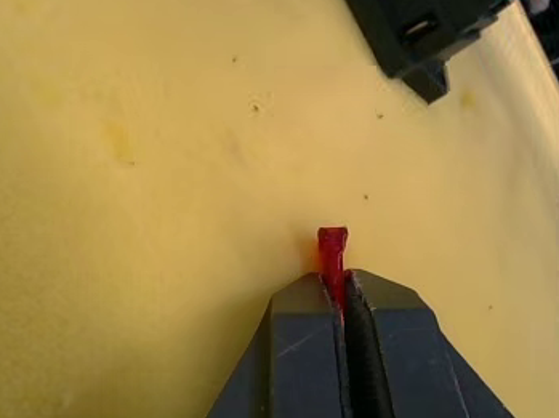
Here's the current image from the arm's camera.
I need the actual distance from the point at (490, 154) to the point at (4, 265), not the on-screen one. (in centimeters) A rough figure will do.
22cm

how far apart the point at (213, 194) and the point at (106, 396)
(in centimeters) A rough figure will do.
4cm

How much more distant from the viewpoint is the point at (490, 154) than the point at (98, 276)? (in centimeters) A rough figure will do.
18cm

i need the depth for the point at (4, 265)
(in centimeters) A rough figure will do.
7cm

